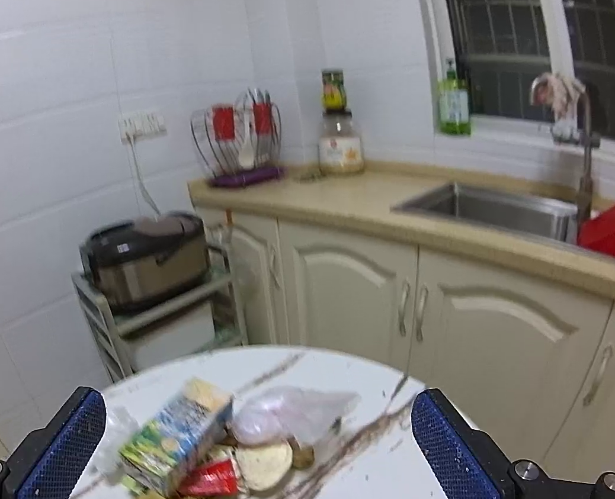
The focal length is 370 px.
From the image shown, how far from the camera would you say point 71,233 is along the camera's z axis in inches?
38.31

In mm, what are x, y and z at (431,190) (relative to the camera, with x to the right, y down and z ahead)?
(364, -175, 1022)

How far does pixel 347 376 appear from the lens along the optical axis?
1.521ft

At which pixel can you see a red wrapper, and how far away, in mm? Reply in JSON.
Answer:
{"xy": [212, 478], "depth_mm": 282}

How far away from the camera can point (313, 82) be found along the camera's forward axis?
1320 mm

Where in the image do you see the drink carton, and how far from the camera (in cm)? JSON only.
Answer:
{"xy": [180, 440], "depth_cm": 26.1}

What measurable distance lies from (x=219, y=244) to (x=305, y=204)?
1.029 ft

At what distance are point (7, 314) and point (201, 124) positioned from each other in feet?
3.04

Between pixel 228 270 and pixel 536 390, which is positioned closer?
pixel 536 390

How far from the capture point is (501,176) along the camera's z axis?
3.549 feet

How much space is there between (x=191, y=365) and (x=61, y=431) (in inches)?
18.12

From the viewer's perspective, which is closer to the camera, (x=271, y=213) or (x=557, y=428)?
(x=557, y=428)

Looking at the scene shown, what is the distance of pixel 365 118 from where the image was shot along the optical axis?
1344mm

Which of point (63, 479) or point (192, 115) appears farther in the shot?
point (192, 115)

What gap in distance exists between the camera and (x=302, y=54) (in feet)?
4.15

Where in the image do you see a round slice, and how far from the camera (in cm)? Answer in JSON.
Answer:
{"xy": [264, 460], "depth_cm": 30.1}

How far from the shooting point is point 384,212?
844 mm

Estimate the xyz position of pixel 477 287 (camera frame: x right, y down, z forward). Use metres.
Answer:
(0.344, 0.067, 0.678)

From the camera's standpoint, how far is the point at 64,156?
91.3 cm

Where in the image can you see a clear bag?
[290,416]

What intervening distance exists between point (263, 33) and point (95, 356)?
4.535 ft
